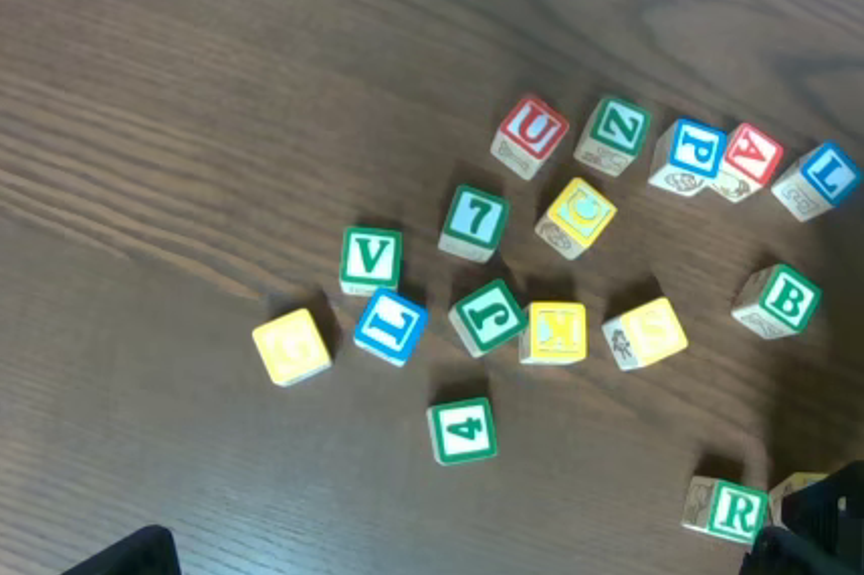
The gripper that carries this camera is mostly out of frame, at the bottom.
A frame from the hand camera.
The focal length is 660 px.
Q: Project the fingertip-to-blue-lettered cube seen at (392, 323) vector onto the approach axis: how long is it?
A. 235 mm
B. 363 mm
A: A
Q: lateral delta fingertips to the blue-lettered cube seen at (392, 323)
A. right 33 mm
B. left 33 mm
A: B
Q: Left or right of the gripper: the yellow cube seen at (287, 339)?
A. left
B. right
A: A
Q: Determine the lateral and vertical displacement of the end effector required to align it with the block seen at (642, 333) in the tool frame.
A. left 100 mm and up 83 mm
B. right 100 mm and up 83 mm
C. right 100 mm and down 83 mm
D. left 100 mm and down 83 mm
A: C
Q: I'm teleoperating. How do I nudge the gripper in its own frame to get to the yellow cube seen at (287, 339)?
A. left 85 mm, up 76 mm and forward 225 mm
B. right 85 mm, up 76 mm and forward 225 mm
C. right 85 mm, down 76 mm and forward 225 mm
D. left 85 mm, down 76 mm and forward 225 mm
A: D
